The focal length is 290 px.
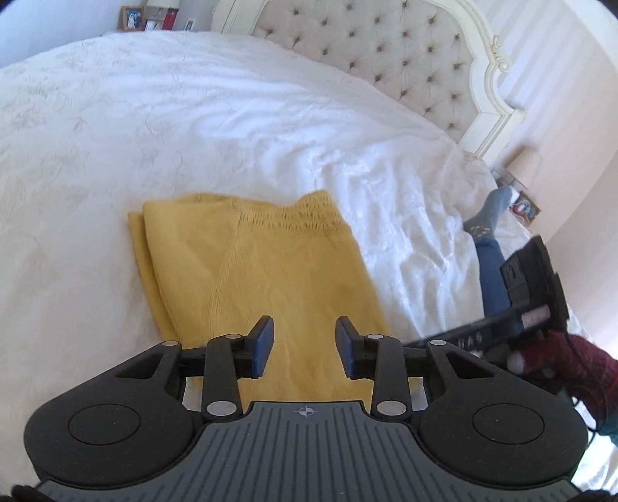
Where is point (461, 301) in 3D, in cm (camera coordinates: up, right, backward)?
(-6.7, 23.8, -38.8)

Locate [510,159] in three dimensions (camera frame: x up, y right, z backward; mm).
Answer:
(612, 1286, -1380)

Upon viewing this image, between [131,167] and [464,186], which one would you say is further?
[464,186]

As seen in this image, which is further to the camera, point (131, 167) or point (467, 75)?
point (467, 75)

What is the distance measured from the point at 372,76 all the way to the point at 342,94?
1.830ft

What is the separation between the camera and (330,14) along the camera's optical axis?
1.059 meters

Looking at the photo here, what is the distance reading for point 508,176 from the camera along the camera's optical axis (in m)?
1.405

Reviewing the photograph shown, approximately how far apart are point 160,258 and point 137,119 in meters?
0.270

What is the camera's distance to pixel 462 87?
46.26 inches

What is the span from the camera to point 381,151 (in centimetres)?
67.9

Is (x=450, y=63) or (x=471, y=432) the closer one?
(x=471, y=432)

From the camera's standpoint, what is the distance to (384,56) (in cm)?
116.9

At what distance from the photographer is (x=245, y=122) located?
0.461 metres

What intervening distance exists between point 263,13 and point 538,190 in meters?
1.947

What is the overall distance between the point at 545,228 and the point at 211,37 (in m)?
2.254

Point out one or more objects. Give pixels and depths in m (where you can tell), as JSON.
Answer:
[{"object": "folded yellow knit garment", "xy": [266, 270]}, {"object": "tufted headboard", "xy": [386, 50], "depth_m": 1.145}, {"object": "white bedspread", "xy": [193, 115], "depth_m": 0.396}]

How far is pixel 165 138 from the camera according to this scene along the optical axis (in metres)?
0.326

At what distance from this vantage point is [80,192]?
0.211 m
